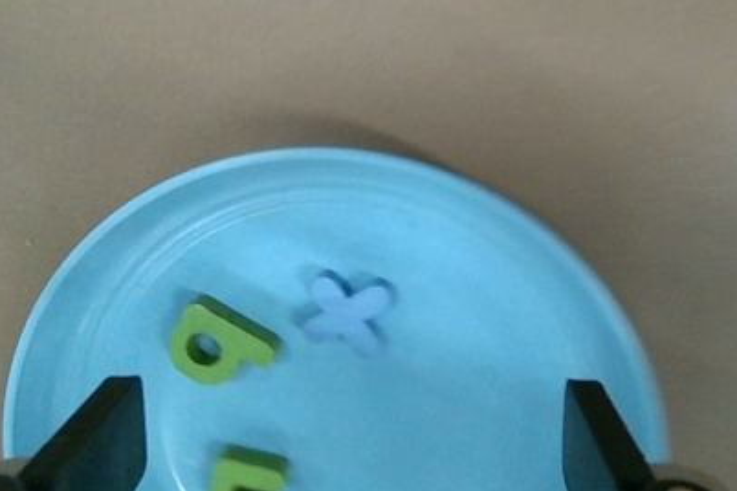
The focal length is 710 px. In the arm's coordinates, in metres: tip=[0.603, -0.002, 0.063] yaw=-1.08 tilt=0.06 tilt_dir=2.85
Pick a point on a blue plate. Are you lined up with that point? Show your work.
Blue plate: pixel (418, 446)
Where the gripper would land: (373, 322)
Error right in the image ≈ 0.014 m
Error up in the image ≈ -0.045 m
Image right, in the arm's axes = (cos(yaw), sin(yaw)) = (cos(-1.08), sin(-1.08)) = (0.471, -0.882)
Image up, in the arm's axes = (-sin(yaw), cos(yaw)) = (0.882, 0.471)
Move = error right · image right + error up · image up = 0.014 · (0.471, -0.882) + (-0.045) · (0.882, 0.471) = (-0.033, -0.034) m
Goal = tip + move = (0.603, -0.002) + (-0.033, -0.034) = (0.570, -0.036) m
Distance to move = √((-0.033)² + (-0.034)²) = 0.047 m
Lined up (within 0.02 m)? 0.047 ≥ 0.02, so no
